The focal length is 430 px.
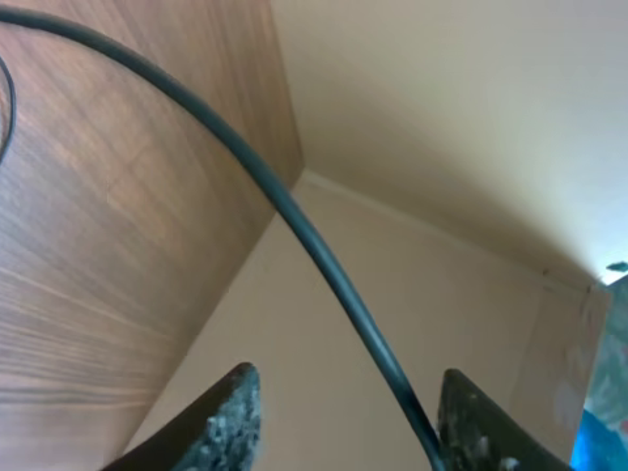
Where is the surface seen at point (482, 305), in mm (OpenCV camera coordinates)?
(371, 154, 902)

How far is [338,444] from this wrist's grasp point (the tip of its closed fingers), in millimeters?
828

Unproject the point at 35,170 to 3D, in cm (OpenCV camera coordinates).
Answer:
(-27.6, -6.5, 44.9)

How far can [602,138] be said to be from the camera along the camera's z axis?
1.828 ft

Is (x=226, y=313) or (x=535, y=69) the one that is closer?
(x=535, y=69)

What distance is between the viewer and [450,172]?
2.596 feet

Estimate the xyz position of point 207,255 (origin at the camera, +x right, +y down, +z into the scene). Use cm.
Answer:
(-19.8, 3.8, 82.3)

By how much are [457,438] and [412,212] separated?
93.5 centimetres

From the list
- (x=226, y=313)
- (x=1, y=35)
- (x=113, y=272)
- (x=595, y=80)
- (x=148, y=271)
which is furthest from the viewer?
(x=226, y=313)

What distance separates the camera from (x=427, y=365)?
0.867 m

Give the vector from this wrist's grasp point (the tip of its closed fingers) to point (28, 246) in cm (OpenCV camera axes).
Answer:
(-31.1, -2.2, 38.4)

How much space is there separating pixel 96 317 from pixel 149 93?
1.045ft

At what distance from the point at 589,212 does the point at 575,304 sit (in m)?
0.285

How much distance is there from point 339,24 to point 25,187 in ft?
1.477

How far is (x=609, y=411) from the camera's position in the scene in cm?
204.8

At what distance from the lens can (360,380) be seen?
871 mm

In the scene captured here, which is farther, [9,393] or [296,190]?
[296,190]

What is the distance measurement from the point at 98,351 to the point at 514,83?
71.1 cm

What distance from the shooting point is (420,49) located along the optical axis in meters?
0.584

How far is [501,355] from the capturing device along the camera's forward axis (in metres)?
0.859

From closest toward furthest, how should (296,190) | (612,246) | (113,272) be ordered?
1. (113,272)
2. (612,246)
3. (296,190)

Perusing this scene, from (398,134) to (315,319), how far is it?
1.407 ft

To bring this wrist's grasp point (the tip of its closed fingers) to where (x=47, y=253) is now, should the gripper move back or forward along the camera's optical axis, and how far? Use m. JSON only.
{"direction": "forward", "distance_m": 0.409}

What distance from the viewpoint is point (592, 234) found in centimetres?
74.5

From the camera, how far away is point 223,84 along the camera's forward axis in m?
0.647

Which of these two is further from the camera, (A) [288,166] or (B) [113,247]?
(A) [288,166]

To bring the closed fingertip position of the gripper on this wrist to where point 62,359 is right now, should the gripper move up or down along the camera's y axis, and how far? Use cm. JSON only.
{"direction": "down", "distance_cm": 13.2}
